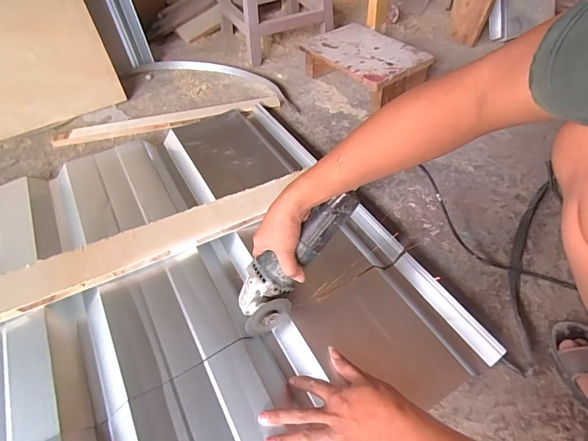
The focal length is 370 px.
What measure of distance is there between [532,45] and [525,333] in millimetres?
452

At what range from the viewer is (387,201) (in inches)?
31.49

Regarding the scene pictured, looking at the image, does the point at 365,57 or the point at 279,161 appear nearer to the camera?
the point at 279,161

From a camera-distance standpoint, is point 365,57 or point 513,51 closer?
point 513,51

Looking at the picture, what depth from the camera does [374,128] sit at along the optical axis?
0.422m

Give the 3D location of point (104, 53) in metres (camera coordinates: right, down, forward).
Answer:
(-0.546, -0.482, 1.078)

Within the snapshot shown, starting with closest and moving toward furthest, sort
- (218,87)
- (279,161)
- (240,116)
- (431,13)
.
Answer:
(279,161)
(240,116)
(218,87)
(431,13)

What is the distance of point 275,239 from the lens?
51.8cm

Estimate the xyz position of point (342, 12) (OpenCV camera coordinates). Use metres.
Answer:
(0.208, -0.897, 1.612)

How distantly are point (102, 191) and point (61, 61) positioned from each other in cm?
49.6

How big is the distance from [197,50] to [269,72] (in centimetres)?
32.6

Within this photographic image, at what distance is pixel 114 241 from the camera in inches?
26.48

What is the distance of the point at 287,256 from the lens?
1.716 feet

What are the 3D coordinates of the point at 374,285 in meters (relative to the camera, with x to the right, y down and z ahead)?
(0.144, 0.117, 0.671)

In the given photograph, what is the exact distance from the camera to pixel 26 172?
916mm

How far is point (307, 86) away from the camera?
114.0cm

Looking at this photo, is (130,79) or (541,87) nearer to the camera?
(541,87)

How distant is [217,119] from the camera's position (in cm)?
98.0

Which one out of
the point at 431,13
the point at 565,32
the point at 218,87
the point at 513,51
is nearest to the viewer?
the point at 565,32

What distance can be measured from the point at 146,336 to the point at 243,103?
0.683 meters

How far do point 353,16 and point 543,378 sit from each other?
1.584 metres

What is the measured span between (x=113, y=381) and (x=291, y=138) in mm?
627

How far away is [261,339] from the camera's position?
1.936 feet
